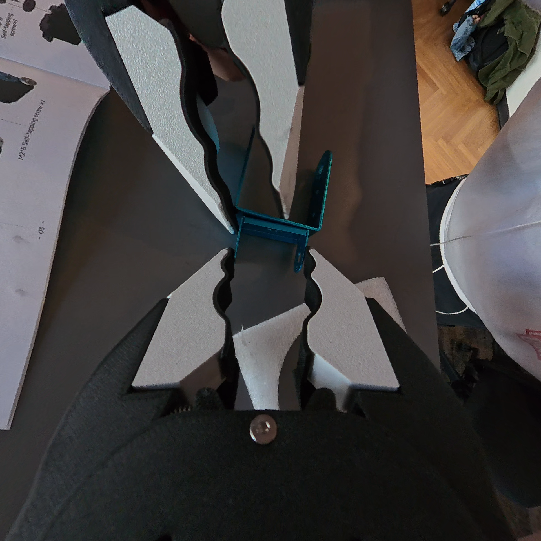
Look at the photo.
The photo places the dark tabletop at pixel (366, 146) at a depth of 0.190 m.
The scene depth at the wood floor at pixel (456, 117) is 1.745 m.
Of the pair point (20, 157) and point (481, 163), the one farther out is point (481, 163).
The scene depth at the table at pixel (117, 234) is 0.141 m.
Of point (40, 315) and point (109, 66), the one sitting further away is point (40, 315).
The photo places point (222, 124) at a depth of 0.166 m.
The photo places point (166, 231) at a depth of 0.148 m.
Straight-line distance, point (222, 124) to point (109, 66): 0.079 m.
